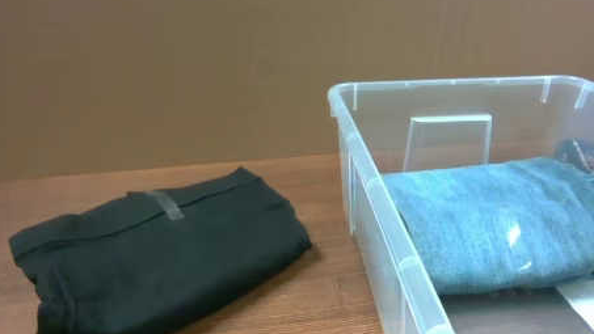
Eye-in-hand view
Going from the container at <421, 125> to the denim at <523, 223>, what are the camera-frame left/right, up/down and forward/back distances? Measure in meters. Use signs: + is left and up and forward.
[-0.05, -0.11, -0.12]
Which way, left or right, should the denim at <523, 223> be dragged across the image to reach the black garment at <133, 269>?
left
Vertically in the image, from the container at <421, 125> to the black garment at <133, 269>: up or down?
down
